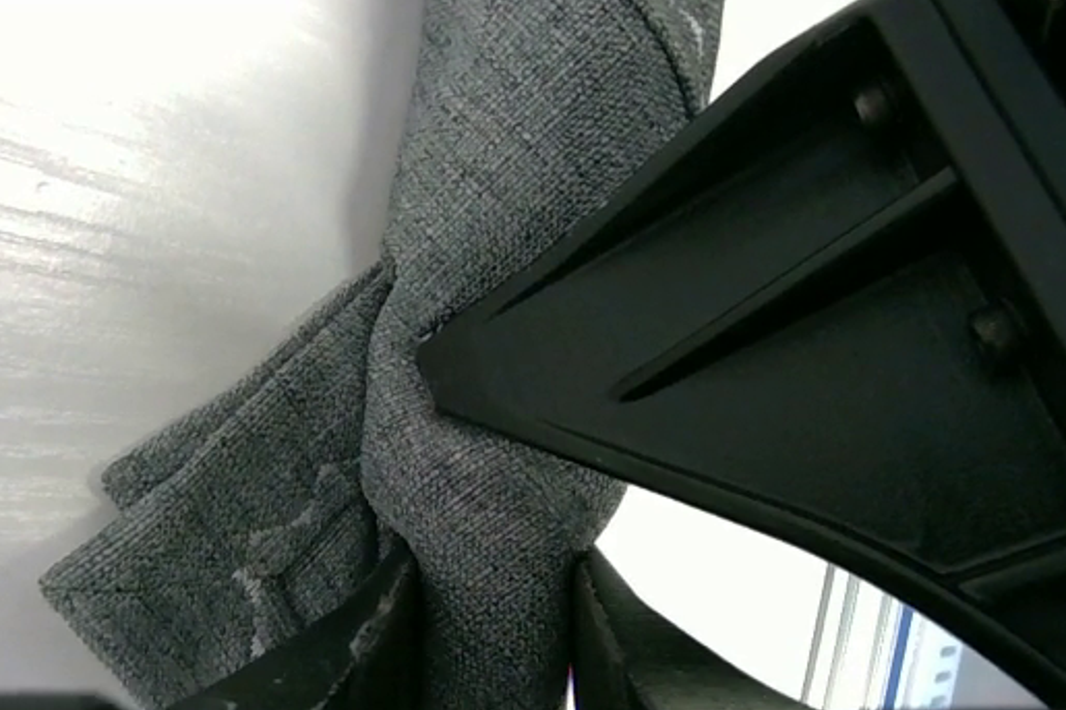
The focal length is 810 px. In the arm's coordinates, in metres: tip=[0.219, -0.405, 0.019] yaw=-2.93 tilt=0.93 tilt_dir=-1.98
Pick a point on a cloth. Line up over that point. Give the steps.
Cloth: pixel (564, 58)
Spot straight below the gripper: (486, 552)
Error right in the picture: about 0.005 m
Error up in the picture: about 0.083 m
Picture right, in the arm's axes = (cos(yaw), sin(yaw)) = (cos(-2.93), sin(-2.93)) = (-0.978, -0.210)
Picture up, in the arm's axes = (-sin(yaw), cos(yaw)) = (0.210, -0.978)
Move = error right * picture right + error up * picture up = 0.005 * (-0.978, -0.210) + 0.083 * (0.210, -0.978) = (0.013, -0.082) m
Target = tip + move = (0.219, -0.405) + (0.013, -0.082) = (0.232, -0.487) m
Distance to move = sqrt(0.013^2 + (-0.082)^2) = 0.083 m
Lined up before moving (within 0.02 m)? 0.083 >= 0.02, so no
